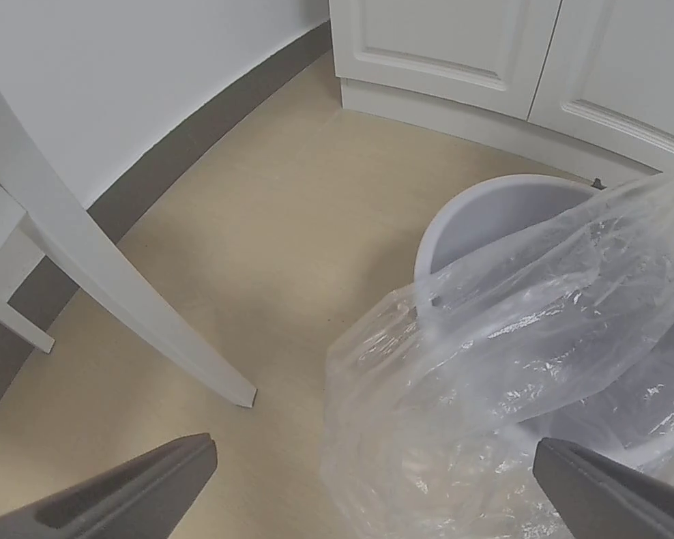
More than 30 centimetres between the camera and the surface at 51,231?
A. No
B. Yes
A
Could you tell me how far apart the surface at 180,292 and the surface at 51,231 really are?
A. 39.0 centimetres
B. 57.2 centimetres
A
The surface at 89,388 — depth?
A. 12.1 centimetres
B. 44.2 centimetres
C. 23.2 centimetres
B
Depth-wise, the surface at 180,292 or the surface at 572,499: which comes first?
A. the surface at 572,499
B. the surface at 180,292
A
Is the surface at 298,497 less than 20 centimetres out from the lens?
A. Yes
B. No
B
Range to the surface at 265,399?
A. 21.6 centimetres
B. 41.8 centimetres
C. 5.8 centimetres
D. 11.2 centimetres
B
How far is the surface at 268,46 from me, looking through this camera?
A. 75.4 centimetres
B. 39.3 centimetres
A
